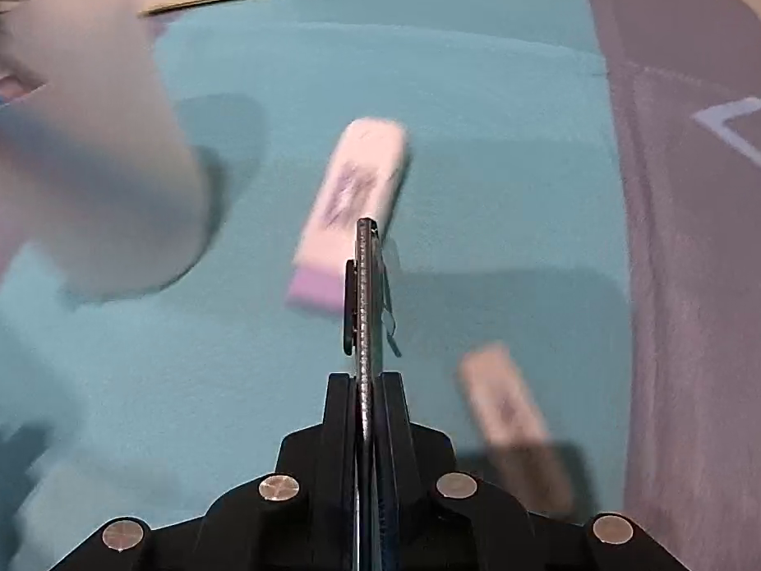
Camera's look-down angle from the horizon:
61 degrees
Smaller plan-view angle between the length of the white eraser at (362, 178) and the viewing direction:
18 degrees
